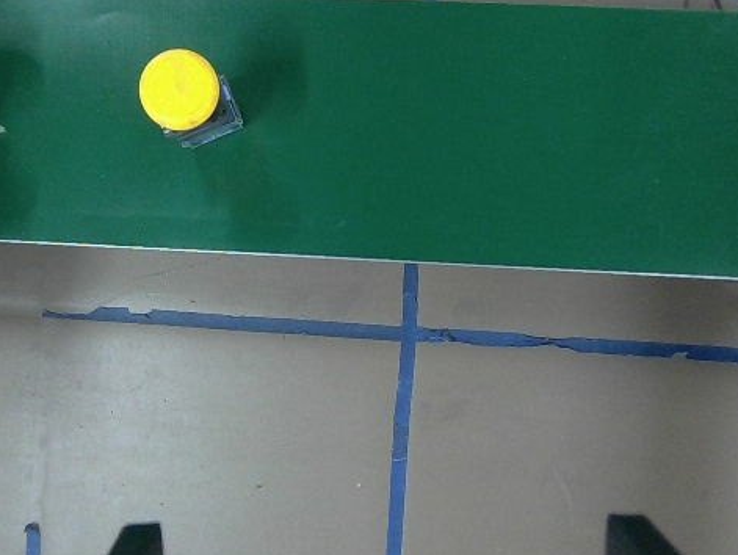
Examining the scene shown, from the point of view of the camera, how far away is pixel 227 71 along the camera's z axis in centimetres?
41.0

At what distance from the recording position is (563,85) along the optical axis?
0.409m

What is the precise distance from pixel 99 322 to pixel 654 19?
38.9 cm

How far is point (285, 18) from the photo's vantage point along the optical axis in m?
0.409

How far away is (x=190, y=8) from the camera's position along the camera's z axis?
0.410 meters

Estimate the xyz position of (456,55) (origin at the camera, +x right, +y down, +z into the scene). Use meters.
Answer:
(0.049, -0.125, 0.409)

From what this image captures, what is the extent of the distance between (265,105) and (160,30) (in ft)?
0.247

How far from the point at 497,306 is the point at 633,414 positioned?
0.373 feet

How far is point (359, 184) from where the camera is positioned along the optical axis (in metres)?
0.409

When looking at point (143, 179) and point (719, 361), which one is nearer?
point (143, 179)

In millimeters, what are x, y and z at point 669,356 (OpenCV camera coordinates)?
(196, 52, 484)

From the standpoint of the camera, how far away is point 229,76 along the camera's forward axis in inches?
16.13

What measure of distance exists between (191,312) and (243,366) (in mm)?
50

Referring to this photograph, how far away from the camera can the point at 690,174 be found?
1.343 feet

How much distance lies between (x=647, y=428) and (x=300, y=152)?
0.290 metres

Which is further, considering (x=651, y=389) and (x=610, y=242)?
(x=651, y=389)

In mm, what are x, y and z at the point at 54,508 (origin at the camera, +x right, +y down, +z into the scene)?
(-216, 158, 487)

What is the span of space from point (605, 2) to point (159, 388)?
1.281ft

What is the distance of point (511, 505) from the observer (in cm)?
48.7

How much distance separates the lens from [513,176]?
409 millimetres

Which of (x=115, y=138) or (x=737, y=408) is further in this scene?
(x=737, y=408)
